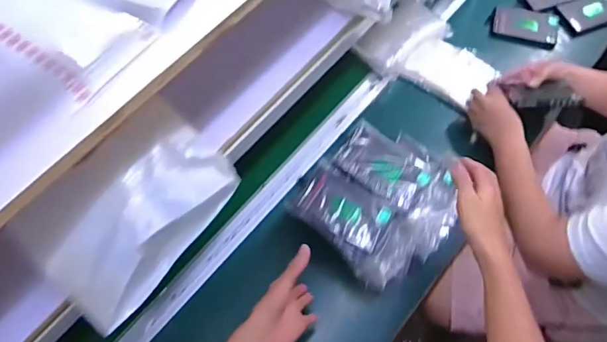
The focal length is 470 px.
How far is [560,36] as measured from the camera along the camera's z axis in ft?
3.22

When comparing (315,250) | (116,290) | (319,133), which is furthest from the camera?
(319,133)

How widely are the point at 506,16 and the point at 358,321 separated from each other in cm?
70.8

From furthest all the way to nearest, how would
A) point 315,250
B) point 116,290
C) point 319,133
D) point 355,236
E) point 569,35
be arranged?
point 569,35 → point 319,133 → point 315,250 → point 355,236 → point 116,290

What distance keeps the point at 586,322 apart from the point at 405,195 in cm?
47.4

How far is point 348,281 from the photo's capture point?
76.7 cm

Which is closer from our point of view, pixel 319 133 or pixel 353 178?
pixel 353 178

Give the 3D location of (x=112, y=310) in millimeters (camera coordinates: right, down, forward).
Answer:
(-205, 150, 501)

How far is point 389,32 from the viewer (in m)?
1.00

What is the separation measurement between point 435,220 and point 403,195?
83mm

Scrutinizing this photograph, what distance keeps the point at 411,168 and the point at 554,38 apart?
529 millimetres

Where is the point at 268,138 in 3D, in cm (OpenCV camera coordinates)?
(-6.8, -6.3, 90.8)

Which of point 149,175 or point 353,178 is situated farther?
point 353,178

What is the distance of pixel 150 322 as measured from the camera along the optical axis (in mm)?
764

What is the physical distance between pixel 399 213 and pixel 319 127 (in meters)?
0.28

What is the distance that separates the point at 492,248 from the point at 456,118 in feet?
1.37

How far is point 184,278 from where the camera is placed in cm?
79.7

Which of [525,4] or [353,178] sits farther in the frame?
[525,4]

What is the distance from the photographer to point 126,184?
47.9cm

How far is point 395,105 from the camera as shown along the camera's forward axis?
0.91 meters

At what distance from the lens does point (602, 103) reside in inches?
36.69

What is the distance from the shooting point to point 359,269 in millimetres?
698

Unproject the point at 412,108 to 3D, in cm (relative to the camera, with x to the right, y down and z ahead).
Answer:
(21.2, -12.2, 90.5)
